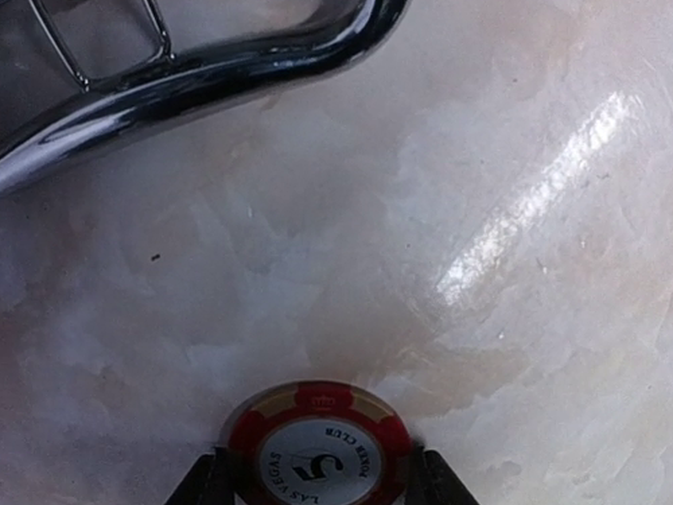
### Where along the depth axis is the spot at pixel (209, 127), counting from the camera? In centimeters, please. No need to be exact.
The spot at pixel (209, 127) sits about 8 centimeters away.

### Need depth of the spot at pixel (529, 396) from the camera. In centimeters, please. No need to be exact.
I'd estimate 10 centimeters.

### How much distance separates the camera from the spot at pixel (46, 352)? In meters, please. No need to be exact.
Approximately 0.09 meters.

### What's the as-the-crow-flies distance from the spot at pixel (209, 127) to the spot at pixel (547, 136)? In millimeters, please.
That's roughly 63 millimeters.

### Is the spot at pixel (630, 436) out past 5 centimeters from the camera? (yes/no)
Yes

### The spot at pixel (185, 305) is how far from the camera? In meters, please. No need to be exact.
It's 0.09 meters away.

